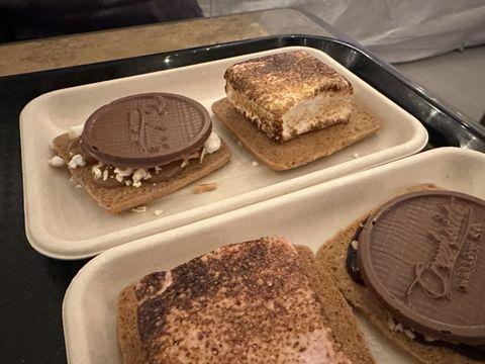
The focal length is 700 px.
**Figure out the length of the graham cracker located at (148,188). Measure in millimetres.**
Around 65 millimetres

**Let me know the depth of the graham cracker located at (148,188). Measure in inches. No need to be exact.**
Around 12 inches

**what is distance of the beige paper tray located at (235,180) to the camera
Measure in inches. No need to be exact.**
Around 12 inches

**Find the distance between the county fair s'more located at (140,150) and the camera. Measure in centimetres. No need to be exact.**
Around 30 centimetres

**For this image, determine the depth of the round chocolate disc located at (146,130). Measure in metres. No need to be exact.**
Around 0.31 metres

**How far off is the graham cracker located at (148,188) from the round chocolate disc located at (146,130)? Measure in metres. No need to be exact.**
Around 0.03 metres

